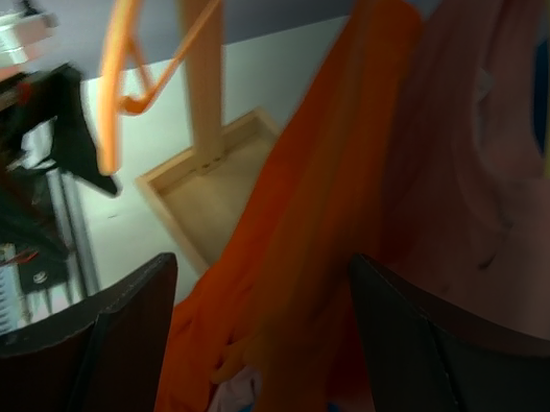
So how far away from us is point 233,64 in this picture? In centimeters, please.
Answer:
77.1cm.
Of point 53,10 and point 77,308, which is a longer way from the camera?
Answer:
Point 53,10.
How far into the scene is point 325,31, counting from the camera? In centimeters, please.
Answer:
81.5cm.
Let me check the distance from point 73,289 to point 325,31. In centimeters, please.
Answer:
65.4cm.
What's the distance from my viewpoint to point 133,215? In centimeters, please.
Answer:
64.1cm.
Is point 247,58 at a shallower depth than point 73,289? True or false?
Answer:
False.
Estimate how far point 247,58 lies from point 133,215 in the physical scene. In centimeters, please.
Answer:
36.8cm.
